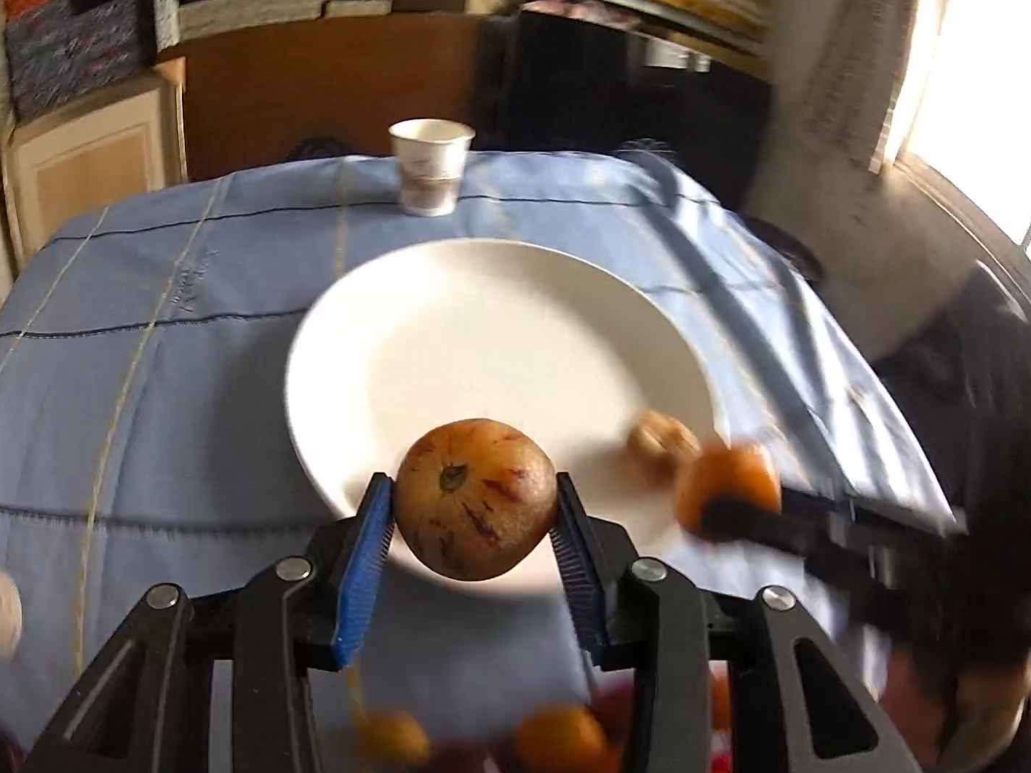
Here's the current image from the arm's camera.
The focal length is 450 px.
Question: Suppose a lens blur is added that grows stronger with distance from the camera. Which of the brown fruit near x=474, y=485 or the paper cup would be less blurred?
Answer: the brown fruit

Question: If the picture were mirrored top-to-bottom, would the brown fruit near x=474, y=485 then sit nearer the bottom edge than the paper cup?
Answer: no

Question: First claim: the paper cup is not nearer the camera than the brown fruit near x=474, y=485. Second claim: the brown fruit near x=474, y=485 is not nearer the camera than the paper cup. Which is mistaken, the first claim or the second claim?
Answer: the second claim

